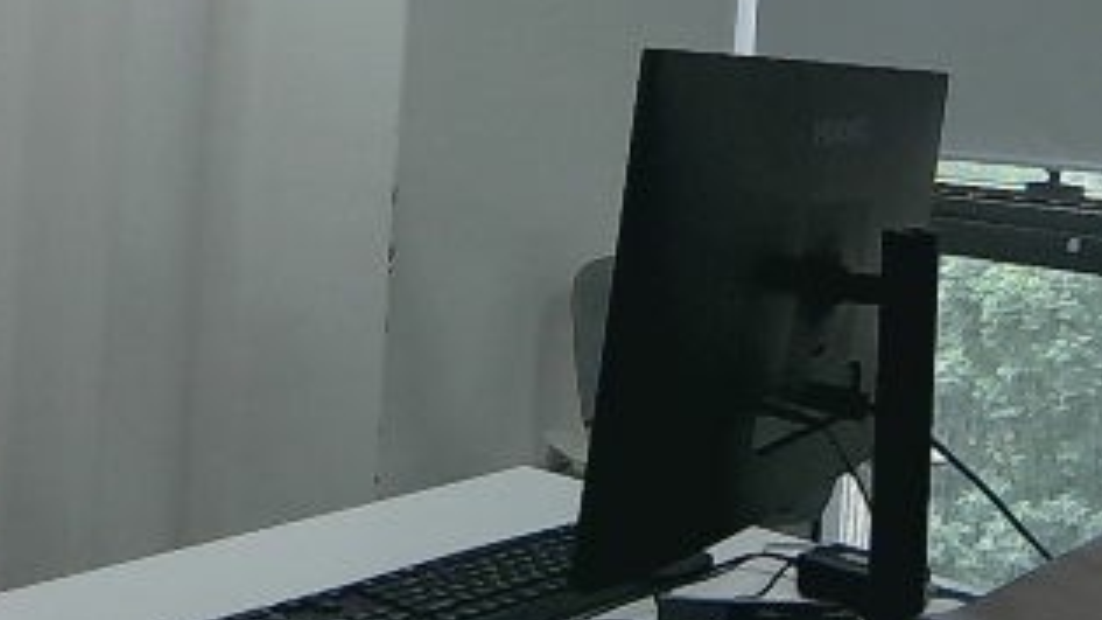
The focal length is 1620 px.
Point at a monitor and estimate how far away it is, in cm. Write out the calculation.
Position in the image: (771, 317)
Endpoints: (755, 522), (811, 60)
Size in the image = √((811 - 755)² + (522 - 60)²) = 465 px
True size ≈ 31.5 cm
Depth = focal length · true size / size in the image = 1620 · 31.5 / 465 = 109.7 cm
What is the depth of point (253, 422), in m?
2.366
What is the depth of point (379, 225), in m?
2.260
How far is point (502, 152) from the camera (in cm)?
243.3
